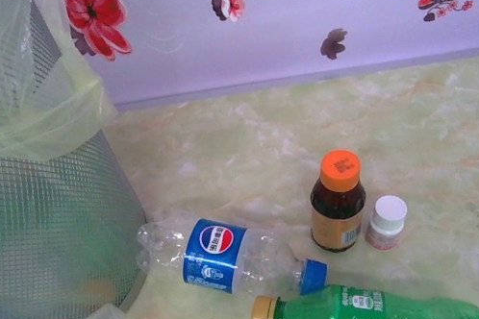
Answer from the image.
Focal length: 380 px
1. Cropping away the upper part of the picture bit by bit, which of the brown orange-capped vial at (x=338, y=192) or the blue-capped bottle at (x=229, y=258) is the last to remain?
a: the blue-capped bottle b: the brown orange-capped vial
a
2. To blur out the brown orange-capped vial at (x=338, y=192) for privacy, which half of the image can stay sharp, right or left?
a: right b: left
b
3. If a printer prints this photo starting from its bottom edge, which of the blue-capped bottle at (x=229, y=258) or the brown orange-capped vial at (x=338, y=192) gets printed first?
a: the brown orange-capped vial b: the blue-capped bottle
b
